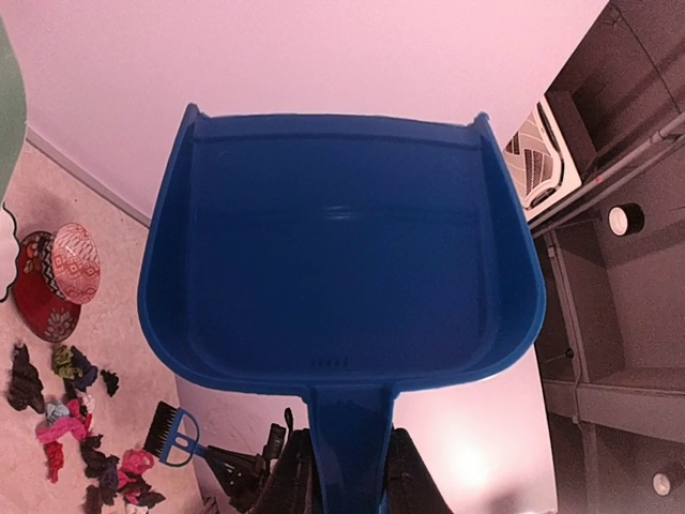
(1) From where this photo was taken, how far away is pixel x=169, y=307, in cm? Answer in JSON.
Solution: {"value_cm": 10.3}
(2) Range to pixel x=260, y=296, in cm? Answer in JSON.
Solution: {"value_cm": 11.8}
(3) Please identify which of pixel x=171, y=345 and pixel x=273, y=426 is nearest the camera. Answer in JSON.
Solution: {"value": "pixel x=171, y=345"}
(4) Length of the straight line joining pixel x=394, y=261 and pixel x=273, y=426, in cm? Answer in JSON.
Solution: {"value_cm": 49.2}
(5) Range to pixel x=470, y=396, in cm? Answer in JSON.
Solution: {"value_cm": 90.2}
(6) Depth of pixel x=70, y=352 from the viewer, in cm? Answer in JSON.
Solution: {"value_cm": 43.7}
(7) What's the distance to pixel x=394, y=261 from the camera position, in cm? Answer in JSON.
Solution: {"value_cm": 12.5}
